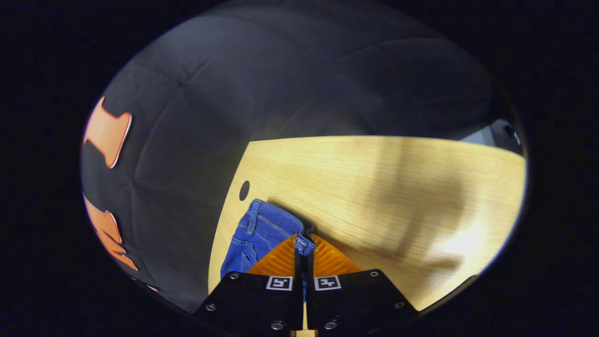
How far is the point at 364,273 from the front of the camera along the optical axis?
6.0cm

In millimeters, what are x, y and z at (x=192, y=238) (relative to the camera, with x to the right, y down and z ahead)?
(-377, 263, 373)

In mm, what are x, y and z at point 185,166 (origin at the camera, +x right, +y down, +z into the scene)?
(-329, -17, 337)

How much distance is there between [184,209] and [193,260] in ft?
0.880

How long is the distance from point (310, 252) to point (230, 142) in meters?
0.422

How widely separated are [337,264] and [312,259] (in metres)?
0.018

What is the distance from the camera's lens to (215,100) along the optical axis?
336 millimetres

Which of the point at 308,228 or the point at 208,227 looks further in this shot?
the point at 208,227

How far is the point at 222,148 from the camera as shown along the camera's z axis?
40.4 cm

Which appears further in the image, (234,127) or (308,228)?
(234,127)

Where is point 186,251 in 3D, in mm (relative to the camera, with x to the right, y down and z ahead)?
(-417, 329, 354)

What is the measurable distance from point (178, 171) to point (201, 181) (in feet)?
0.278

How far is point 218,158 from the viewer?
40.3 centimetres

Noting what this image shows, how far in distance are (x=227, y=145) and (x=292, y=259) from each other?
419mm

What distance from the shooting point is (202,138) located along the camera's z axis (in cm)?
35.5

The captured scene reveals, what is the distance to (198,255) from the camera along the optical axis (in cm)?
38.3

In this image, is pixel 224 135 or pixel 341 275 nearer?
pixel 341 275

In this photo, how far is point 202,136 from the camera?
13.96 inches

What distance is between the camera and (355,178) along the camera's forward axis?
0.445ft

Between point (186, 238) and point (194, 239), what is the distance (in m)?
0.034

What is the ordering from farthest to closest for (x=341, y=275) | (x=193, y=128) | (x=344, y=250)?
(x=193, y=128), (x=344, y=250), (x=341, y=275)

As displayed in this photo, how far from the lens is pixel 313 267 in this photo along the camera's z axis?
3.18 inches

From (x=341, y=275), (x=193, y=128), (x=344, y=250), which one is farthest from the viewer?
(x=193, y=128)
